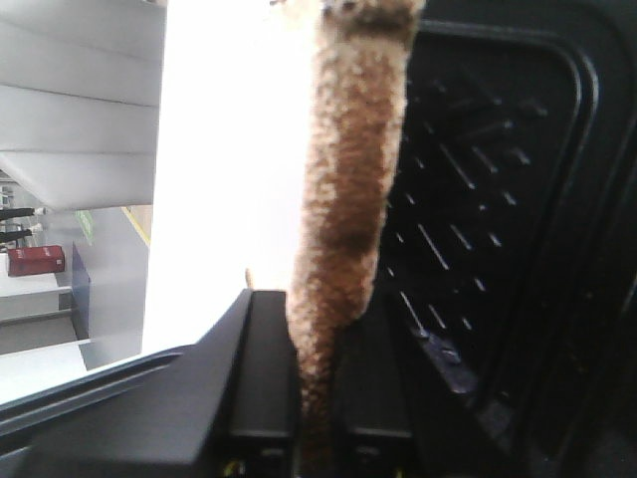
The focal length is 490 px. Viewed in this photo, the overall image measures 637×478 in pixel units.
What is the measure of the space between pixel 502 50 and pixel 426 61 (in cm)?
2.7

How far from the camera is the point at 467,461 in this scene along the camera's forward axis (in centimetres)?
6.8

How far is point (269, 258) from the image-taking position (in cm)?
13.1

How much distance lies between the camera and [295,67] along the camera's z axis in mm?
111

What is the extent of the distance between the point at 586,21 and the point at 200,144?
1.232 ft

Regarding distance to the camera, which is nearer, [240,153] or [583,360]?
[583,360]

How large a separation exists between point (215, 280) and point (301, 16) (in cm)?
34.5

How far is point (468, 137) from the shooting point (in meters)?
0.139

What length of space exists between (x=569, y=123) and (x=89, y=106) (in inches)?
48.22

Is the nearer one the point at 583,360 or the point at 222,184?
the point at 583,360

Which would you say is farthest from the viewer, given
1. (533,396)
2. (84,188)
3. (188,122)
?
(84,188)

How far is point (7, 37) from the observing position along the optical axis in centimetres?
103.6

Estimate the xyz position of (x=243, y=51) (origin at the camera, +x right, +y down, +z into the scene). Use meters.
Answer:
(-0.057, -0.125, 0.371)

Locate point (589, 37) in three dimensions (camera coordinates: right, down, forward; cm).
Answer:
(6.1, -4.0, 11.0)

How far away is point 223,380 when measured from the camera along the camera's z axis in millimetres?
77

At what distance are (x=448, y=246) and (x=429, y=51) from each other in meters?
0.059

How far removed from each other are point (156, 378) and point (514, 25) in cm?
11.5

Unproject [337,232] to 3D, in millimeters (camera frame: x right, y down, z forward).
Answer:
(3, 3, 85)

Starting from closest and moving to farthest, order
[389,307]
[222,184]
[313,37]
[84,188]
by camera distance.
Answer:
[313,37], [389,307], [222,184], [84,188]

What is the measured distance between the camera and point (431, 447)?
69 mm

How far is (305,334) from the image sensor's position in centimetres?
9.3

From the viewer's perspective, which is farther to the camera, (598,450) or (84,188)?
(84,188)

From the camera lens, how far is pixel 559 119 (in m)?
0.117
